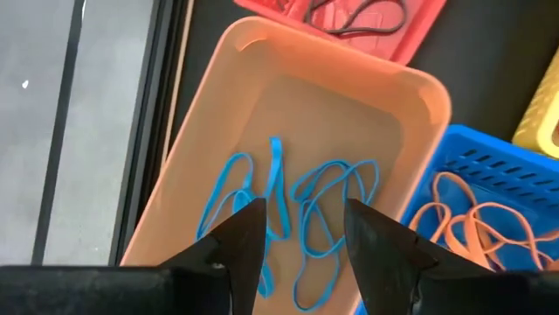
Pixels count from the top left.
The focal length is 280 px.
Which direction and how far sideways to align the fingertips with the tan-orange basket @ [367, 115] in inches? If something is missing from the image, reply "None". right: 1.9 inches
